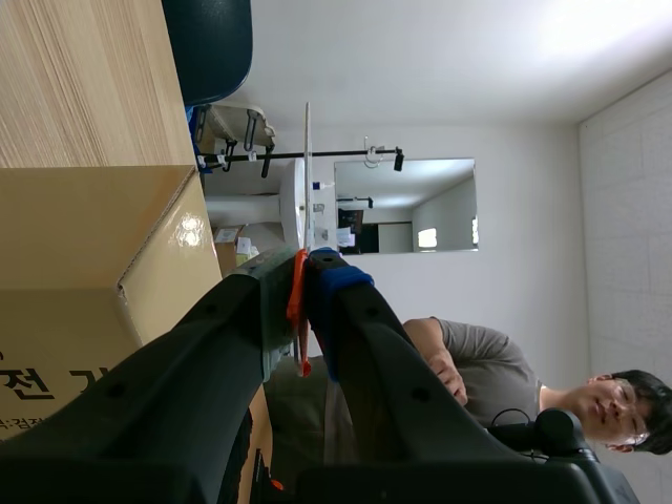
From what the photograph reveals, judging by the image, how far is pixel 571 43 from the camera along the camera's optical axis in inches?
66.62

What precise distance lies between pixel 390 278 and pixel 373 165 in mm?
749

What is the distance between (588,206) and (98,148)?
2833mm

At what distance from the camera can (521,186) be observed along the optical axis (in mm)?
2615

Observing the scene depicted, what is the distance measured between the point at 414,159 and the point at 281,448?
2.031 m

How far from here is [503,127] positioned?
261.5cm

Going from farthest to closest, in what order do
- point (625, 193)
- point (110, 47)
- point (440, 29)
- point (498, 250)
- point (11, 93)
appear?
1. point (498, 250)
2. point (625, 193)
3. point (440, 29)
4. point (110, 47)
5. point (11, 93)

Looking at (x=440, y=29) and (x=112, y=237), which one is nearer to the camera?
(x=112, y=237)

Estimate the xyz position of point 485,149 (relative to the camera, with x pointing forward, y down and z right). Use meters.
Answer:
(2.623, -0.643, 0.920)

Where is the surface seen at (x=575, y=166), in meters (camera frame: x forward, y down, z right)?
(2.604, -0.534, 1.497)

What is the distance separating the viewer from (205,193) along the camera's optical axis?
240.5cm

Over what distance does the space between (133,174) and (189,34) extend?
36.2 centimetres

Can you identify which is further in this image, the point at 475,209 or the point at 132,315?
the point at 475,209

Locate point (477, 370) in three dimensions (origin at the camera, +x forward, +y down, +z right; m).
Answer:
(1.029, 0.303, 0.340)

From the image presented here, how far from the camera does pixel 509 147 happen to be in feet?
8.582

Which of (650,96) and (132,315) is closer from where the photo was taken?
(132,315)

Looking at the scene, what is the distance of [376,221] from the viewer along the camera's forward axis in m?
3.050

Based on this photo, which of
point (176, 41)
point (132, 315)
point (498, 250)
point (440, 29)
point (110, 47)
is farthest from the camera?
point (498, 250)

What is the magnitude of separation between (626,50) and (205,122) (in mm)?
1927

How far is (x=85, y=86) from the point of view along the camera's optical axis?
289 millimetres

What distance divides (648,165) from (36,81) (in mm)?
2549

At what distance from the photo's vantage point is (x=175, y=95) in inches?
18.08

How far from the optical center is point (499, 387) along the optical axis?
100.3 cm
